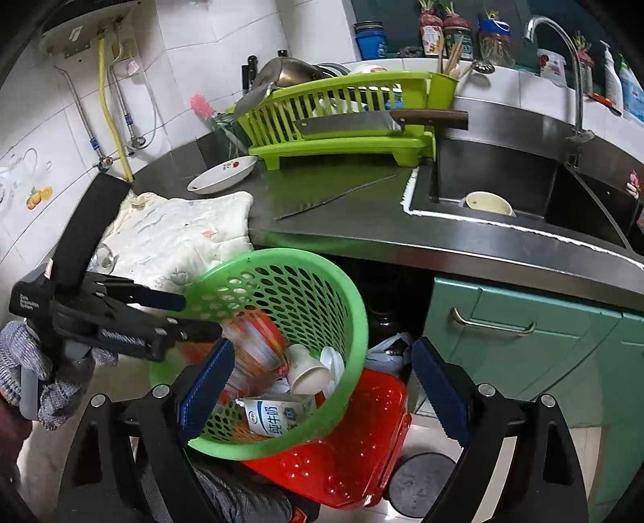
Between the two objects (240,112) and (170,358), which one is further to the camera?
(240,112)

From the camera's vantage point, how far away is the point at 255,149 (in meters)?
0.478

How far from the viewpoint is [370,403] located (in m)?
0.392

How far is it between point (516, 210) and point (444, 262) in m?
0.531

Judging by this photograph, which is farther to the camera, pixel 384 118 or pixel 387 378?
pixel 387 378

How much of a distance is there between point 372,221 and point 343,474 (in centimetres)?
39.6

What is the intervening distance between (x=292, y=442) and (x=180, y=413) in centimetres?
13.5

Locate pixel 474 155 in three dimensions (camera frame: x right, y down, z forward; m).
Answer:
(0.399, -0.310, 0.501)

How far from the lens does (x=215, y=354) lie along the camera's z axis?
95mm

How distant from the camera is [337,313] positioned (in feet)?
1.039

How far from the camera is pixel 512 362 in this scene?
0.998 feet

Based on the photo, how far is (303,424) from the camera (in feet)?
0.563

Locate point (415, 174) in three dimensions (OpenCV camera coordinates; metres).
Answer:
(0.158, -0.166, 0.371)

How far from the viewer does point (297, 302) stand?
38.3 centimetres

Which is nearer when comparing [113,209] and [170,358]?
[113,209]

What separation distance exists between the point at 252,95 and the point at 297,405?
1.764ft

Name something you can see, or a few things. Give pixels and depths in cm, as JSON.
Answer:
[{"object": "green basket", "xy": [354, 322], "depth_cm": 23.2}]

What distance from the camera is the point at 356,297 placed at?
0.250 m
